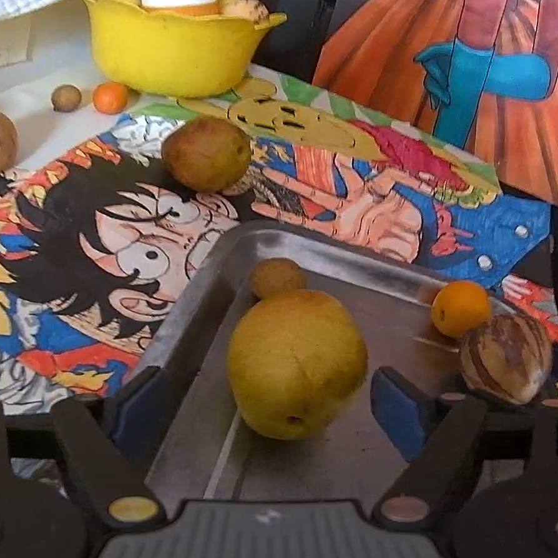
Hauling the brown-green fruit at column 206, row 155 over to the small orange at column 460, row 308, which side of the brown-green fruit at column 206, row 155 is the leading side, left or right? Return JSON.
=> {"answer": "right"}
If a pointer landed on the small orange at column 460, row 308 when it was meant for the large yellow fruit at column 297, row 364, which direction would correct it, right or left? Return JSON.
=> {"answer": "left"}
A vertical line sweeps across the photo from right to left. Which does it reach last, the tan striped fruit at column 506, row 361 or the small brown fruit at column 278, row 278? Return JSON.
=> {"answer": "the small brown fruit"}
To widen the gap between the small brown fruit at column 278, row 278 and the tan striped fruit at column 506, row 361 by nudging only the tan striped fruit at column 506, row 361, which side of the tan striped fruit at column 506, row 361 do you touch, right or left, in the camera's view? Return JSON.
=> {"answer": "left"}
With the gripper at the image centre, which of its sides is more likely to bump the yellow bowl at column 172, row 48, left or right? Return JSON.
=> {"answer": "left"}
Sweeping the gripper from the image's right edge toward its left edge, which object does it meet first, the brown-green fruit at column 206, row 155 or the large yellow fruit at column 297, row 364? Return JSON.
=> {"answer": "the large yellow fruit"}
